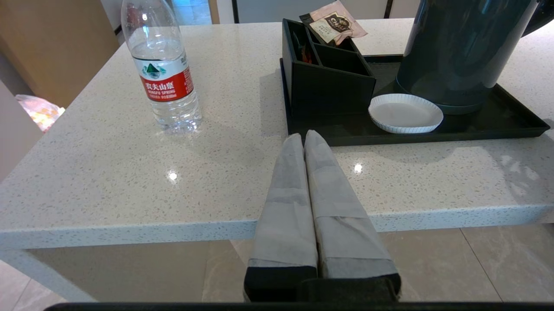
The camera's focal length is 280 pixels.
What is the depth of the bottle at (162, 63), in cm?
29.7
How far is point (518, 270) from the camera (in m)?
1.14
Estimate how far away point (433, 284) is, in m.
1.11
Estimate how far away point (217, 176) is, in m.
0.35
